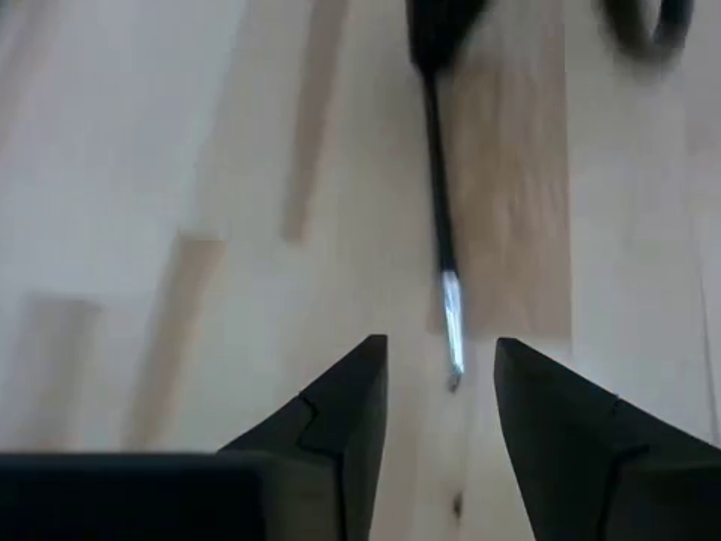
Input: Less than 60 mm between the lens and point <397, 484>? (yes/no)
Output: No
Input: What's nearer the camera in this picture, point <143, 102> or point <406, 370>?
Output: point <406, 370>
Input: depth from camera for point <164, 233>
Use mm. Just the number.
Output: 173
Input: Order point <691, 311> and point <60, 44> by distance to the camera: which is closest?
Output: point <691, 311>
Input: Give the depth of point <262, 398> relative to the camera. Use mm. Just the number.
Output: 152
